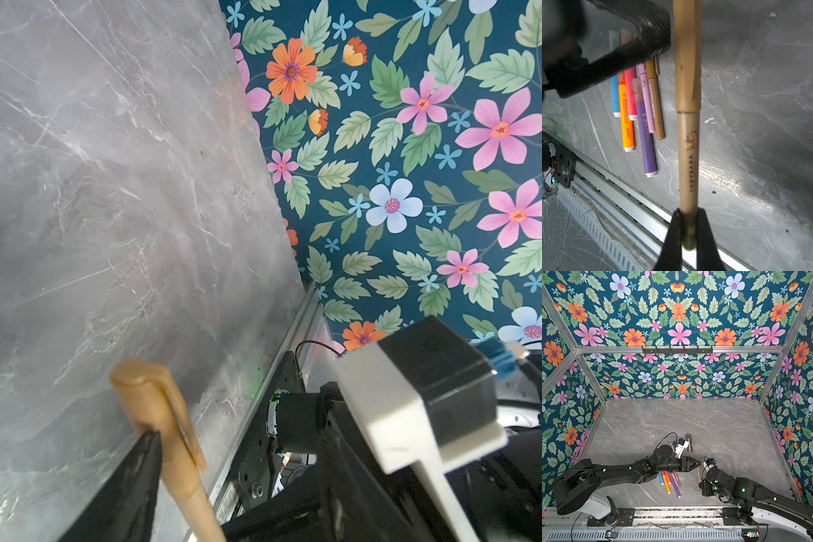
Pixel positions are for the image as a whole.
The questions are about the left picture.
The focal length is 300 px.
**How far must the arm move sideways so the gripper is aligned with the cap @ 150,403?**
Left by 1.1 inches.

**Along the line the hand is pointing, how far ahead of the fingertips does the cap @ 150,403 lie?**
0.2 inches.

